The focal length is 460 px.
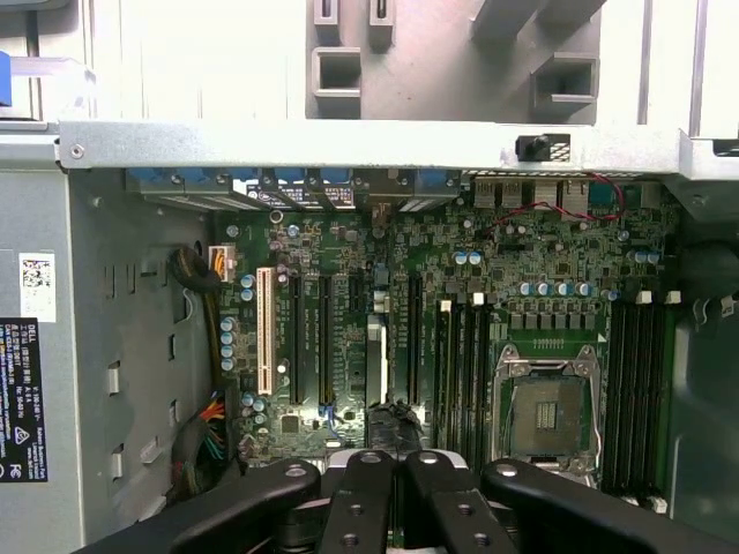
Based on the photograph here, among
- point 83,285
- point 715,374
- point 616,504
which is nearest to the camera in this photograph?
point 616,504

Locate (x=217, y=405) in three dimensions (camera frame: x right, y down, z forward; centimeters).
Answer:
(-9.7, 7.9, 29.1)

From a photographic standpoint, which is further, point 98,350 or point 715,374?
point 715,374

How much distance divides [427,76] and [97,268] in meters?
0.246

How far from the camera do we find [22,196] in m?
0.165

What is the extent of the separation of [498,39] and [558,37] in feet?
0.141

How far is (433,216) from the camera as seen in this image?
12.29 inches

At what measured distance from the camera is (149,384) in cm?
23.2

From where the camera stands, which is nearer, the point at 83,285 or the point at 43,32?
the point at 83,285

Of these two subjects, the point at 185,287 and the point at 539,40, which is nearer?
the point at 185,287

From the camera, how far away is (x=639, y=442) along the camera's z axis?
0.324 metres

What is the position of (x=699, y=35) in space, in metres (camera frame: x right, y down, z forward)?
(0.239, -0.179, 0.326)

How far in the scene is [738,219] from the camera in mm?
244

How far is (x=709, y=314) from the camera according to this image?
11.50 inches

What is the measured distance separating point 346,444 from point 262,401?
6.7 centimetres

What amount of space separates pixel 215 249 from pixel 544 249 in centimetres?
22.1

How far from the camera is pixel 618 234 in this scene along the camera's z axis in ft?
1.027

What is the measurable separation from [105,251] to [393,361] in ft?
0.628

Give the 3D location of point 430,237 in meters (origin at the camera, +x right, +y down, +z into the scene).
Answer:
(0.042, -0.031, 0.313)

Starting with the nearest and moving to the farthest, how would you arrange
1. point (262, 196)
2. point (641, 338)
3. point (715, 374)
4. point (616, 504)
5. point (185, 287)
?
1. point (616, 504)
2. point (262, 196)
3. point (185, 287)
4. point (715, 374)
5. point (641, 338)

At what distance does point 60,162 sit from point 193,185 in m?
0.052

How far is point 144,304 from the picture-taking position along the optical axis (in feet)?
0.744

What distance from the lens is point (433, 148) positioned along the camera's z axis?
0.529ft
